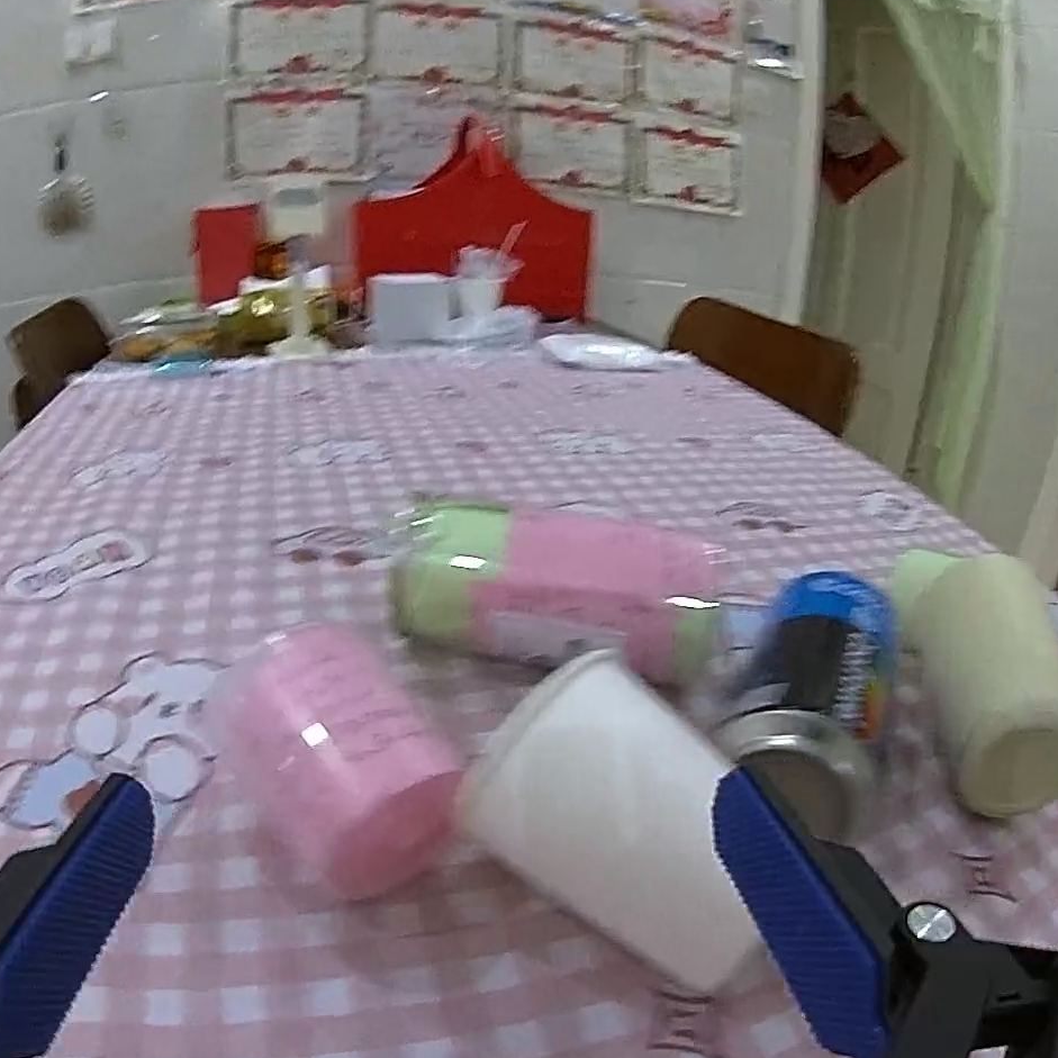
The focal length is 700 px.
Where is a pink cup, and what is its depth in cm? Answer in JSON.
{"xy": [352, 774], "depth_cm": 17.9}
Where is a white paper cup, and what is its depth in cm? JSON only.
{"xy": [589, 794], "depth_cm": 17.0}
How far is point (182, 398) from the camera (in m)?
0.672
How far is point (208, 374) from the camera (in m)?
0.750
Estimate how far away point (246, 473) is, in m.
0.494
